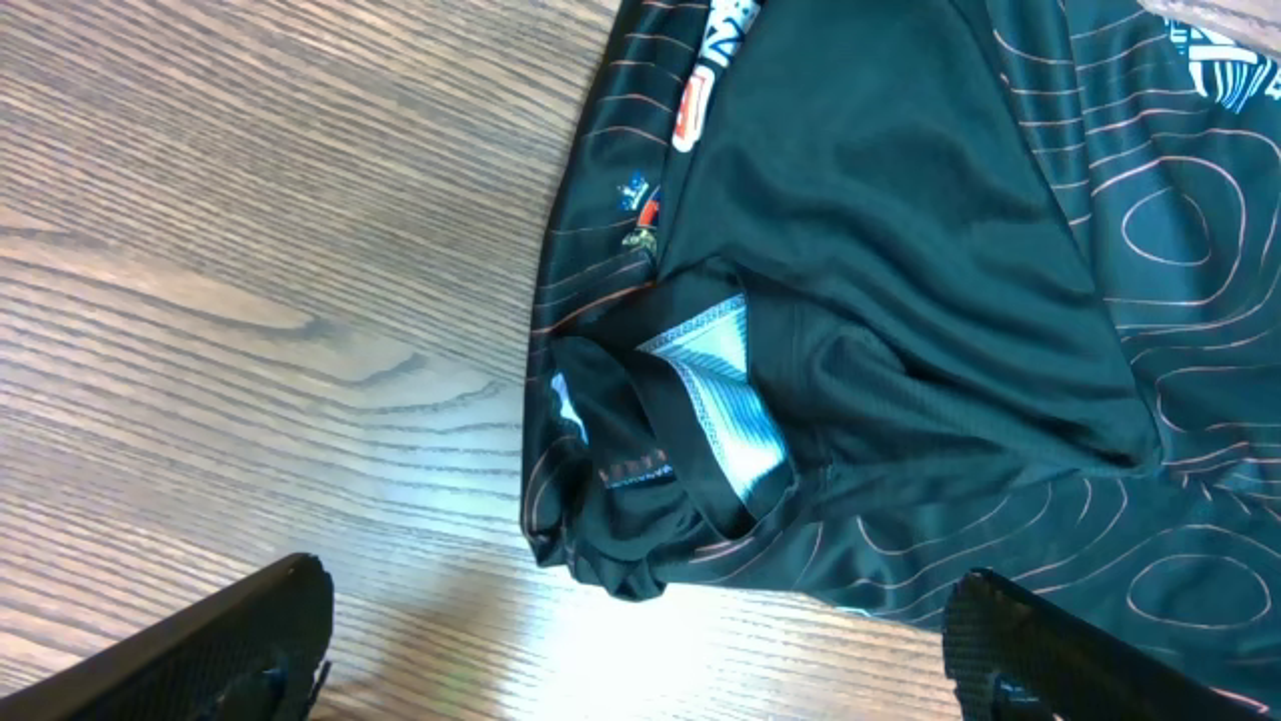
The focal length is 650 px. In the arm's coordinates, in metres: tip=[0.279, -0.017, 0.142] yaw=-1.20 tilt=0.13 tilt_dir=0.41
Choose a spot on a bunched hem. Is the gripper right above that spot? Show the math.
Bunched hem: pixel (641, 541)
Where the gripper would land: (642, 333)
Offset right in the image ≈ 0.002 m
Offset up in the image ≈ -0.079 m
Image right, in the arm's axes = (cos(yaw), sin(yaw)) = (cos(-1.20), sin(-1.20)) = (0.362, -0.932)
Image up, in the arm's axes = (-sin(yaw), cos(yaw)) = (0.932, 0.362)
Move = offset right · image right + offset up · image up = 0.002 · (0.362, -0.932) + (-0.079) · (0.932, 0.362) = (-0.073, -0.030) m
New position = tip + move = (0.279, -0.017) + (-0.073, -0.030) = (0.206, -0.047) m
Length of the move = √((-0.073)² + (-0.030)²) = 0.079 m
Lined up (within 0.02 m)? 0.079 ≥ 0.02, so no
